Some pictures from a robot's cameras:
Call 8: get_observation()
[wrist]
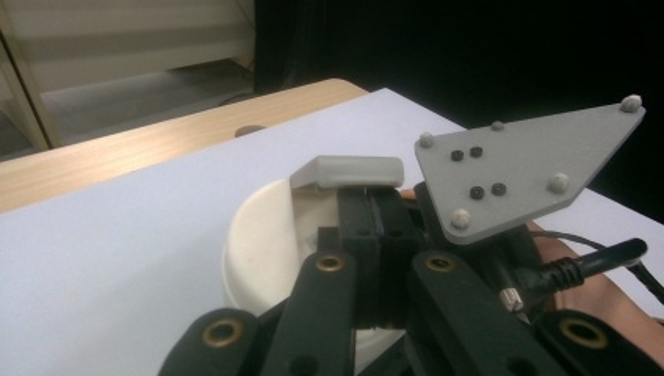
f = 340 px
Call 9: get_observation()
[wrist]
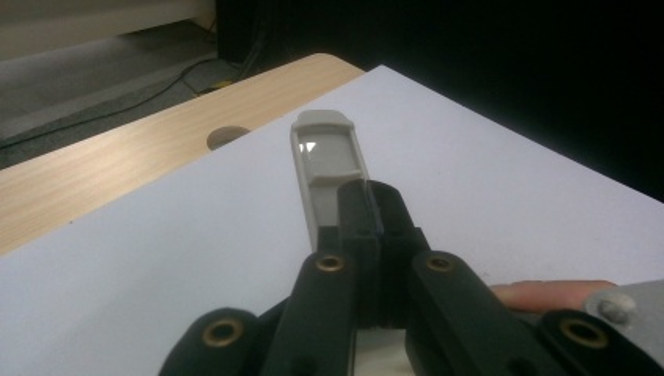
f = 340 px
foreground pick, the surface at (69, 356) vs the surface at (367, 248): surface at (367, 248)
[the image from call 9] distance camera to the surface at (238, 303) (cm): 21.1
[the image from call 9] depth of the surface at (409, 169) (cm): 32.8
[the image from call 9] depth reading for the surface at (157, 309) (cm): 20.0
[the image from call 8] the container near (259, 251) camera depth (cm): 12.7
